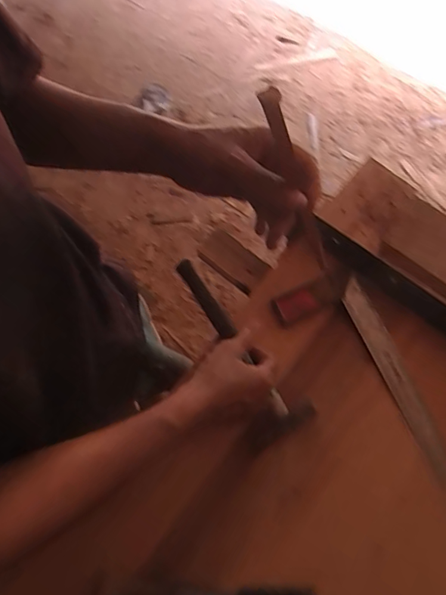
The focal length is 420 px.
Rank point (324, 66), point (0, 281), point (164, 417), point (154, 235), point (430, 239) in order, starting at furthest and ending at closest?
point (324, 66) > point (154, 235) > point (430, 239) > point (164, 417) > point (0, 281)

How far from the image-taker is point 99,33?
1710 millimetres

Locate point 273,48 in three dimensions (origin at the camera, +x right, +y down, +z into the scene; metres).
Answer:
(0.207, -1.012, 1.686)

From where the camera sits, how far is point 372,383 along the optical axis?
54.9 centimetres

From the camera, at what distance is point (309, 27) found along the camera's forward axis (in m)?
1.681

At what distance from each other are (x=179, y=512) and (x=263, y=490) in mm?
102

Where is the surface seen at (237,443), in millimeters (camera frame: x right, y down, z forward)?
(17, 179, 515)

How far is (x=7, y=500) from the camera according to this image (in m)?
0.321

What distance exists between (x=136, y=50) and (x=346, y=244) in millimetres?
1541

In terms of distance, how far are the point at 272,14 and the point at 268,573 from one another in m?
1.931

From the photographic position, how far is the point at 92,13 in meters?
1.704

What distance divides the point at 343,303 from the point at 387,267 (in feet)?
0.246

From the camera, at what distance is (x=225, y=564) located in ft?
1.552

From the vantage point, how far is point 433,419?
1.727ft

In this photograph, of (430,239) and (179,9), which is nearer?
(430,239)

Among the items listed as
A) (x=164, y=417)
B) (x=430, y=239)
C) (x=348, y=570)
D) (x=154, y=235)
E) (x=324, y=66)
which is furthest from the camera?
(x=324, y=66)

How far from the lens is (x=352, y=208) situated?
63.4 cm

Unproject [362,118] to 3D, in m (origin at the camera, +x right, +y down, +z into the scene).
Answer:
(0.549, -0.704, 1.633)

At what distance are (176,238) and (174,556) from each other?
1.136 m

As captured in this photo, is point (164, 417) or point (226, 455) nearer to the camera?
point (164, 417)

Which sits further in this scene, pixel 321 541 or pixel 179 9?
pixel 179 9

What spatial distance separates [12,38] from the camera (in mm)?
353

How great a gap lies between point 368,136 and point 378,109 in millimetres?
136
